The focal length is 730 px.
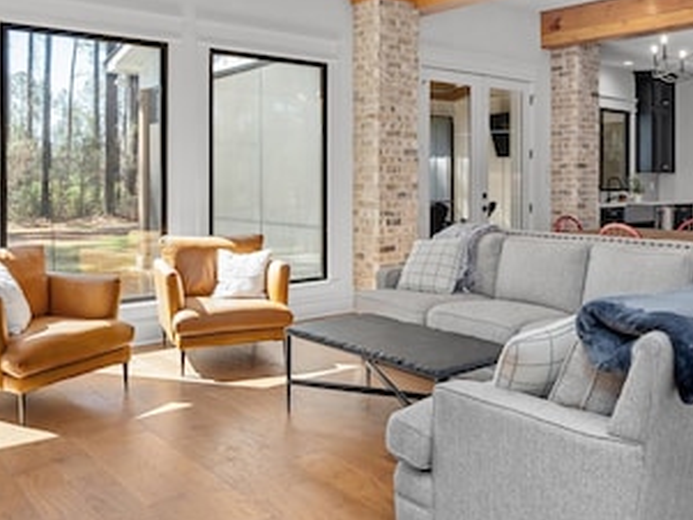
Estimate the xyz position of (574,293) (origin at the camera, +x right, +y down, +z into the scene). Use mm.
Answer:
(1406, 196, 4466)

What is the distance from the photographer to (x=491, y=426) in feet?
7.31

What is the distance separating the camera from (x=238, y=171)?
21.0 ft

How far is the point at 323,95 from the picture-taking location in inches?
265

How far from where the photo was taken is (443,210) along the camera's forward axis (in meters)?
7.81

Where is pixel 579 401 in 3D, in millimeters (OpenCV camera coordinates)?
(671, 400, 2122)

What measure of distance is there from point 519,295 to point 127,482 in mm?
2582

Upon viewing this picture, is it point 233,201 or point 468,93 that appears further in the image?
point 468,93

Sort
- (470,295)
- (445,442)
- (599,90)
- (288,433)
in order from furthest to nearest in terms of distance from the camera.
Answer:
(599,90) → (470,295) → (288,433) → (445,442)

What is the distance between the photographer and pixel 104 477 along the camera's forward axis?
3.37m

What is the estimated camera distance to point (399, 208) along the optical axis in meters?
6.80

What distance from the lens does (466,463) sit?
2.33 metres

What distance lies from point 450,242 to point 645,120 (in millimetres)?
6524

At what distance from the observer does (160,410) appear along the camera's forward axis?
4.23 metres

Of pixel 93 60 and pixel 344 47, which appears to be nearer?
pixel 93 60

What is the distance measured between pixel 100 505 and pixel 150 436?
742mm

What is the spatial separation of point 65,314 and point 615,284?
338 cm

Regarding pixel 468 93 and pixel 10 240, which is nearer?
pixel 10 240

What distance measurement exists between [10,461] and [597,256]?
10.7 ft

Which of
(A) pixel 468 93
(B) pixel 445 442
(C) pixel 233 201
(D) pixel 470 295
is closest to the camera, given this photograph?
(B) pixel 445 442

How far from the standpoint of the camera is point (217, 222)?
20.6ft

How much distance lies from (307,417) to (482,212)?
169 inches

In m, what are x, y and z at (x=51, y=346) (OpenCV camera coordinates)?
(-1.55, 0.44, 4.10)
